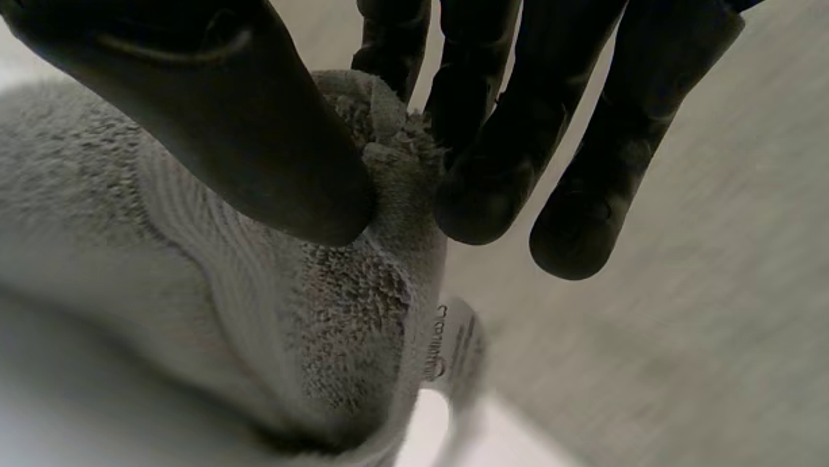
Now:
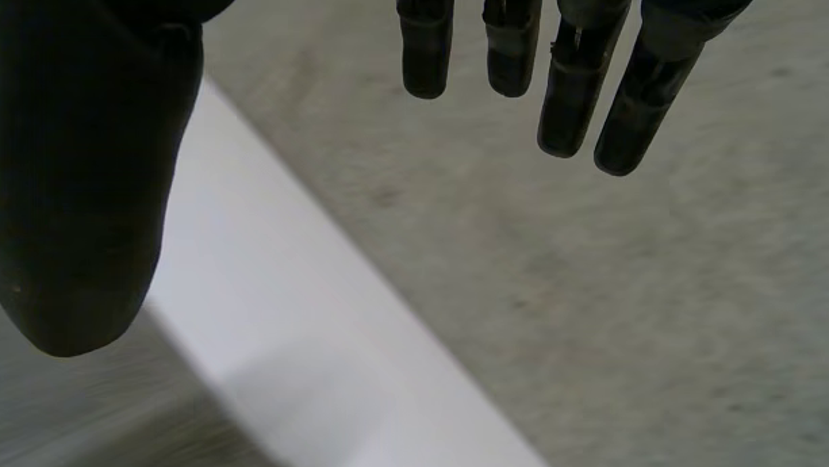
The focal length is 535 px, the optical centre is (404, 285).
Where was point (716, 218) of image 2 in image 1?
[824, 293]
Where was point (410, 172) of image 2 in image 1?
[516, 301]
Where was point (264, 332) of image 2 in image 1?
[427, 463]
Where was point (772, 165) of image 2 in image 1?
out of view
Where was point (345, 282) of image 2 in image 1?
[477, 409]
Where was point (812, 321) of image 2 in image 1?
out of view
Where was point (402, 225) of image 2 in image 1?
[517, 349]
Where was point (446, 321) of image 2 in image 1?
[577, 433]
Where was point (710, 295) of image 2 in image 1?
out of view
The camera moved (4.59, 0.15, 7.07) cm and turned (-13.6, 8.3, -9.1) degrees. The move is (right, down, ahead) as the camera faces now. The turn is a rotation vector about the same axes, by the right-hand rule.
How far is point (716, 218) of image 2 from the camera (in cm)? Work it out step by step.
In image 1: (824, 293)
Lens distortion: small
Without the rotation = (824, 293) rotated by (13.6, -8.3, 9.1) degrees = (718, 226)
Parallax in y = 226 − 218 = 8 px, too small to triangulate
Depth ≈ 53.8 cm
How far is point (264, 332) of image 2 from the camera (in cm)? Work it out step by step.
In image 1: (427, 463)
Lens distortion: small
Without the rotation = (427, 463) rotated by (13.6, -8.3, 9.1) degrees = (332, 326)
Parallax in x = 332 − 264 = 68 px
Pixels from centre = 332 − 404 = -72 px
Depth = (focal length × move right − pixels from centre × move ahead) / parallax = (535 × 4.59 − (-72) × 7.07) / 68 = (2455.65 − (-509.04)) / 68 = 2964.69 / 68 = 43.6 cm
